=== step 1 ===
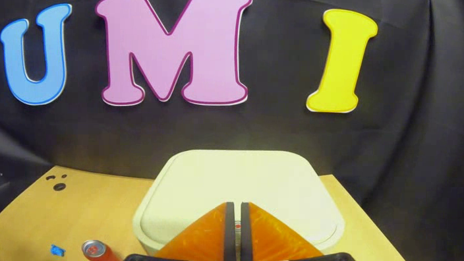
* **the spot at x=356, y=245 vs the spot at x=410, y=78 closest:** the spot at x=356, y=245
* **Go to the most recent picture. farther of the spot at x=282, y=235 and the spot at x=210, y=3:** the spot at x=210, y=3
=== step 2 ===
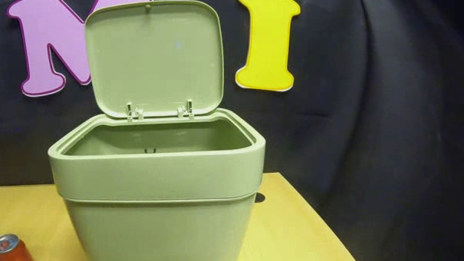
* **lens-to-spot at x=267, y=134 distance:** 679 mm
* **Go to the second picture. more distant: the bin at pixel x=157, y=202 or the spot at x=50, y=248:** the spot at x=50, y=248
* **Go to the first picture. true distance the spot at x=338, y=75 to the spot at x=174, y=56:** 386 mm
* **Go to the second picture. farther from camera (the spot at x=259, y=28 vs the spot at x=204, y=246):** the spot at x=259, y=28
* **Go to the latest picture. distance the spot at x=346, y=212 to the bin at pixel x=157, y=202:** 796 mm
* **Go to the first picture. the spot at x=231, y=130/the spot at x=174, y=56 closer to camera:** the spot at x=174, y=56
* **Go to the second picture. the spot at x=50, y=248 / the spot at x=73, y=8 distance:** 596 mm
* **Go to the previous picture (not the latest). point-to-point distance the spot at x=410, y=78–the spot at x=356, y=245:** 563 mm
